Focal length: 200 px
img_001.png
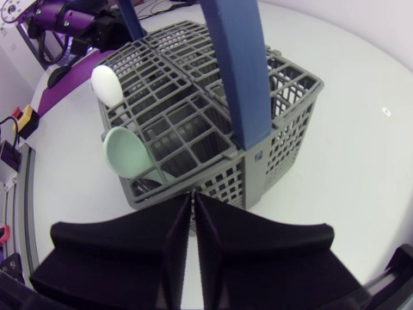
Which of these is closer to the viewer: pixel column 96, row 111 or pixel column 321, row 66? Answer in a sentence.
I'd say pixel column 321, row 66.
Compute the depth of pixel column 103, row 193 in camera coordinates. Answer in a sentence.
It's roughly 24.5 centimeters from the lens.
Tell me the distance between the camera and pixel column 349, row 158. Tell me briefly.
Depth: 19.9 centimeters.
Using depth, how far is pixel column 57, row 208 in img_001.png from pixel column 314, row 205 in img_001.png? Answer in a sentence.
It comes to 36.5 centimeters.
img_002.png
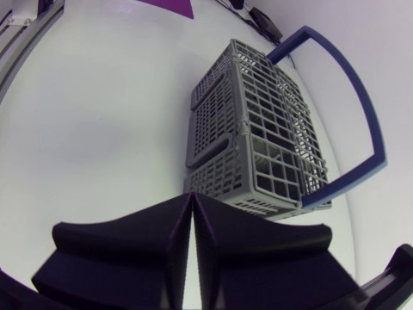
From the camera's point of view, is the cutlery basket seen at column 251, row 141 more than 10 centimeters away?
yes
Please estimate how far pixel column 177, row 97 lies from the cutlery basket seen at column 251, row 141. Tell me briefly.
18.1 centimeters or so.
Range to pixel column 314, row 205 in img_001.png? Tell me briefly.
Looks like 18.4 centimeters.
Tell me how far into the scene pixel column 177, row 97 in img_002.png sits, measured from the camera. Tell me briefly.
Estimated at 30.0 centimeters.
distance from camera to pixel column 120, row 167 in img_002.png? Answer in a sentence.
The depth is 20.8 centimeters.
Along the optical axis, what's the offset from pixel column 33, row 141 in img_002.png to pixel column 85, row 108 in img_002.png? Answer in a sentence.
Pixel column 85, row 108 in img_002.png is farther by 5.2 centimeters.
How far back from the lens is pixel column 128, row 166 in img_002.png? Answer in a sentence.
I'd estimate 21.3 centimeters.
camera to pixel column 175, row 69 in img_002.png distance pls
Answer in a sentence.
I'd say 32.8 centimeters.
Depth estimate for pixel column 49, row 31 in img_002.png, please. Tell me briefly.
20.5 centimeters.
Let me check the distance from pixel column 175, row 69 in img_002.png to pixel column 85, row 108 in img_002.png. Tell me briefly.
Around 18.4 centimeters.
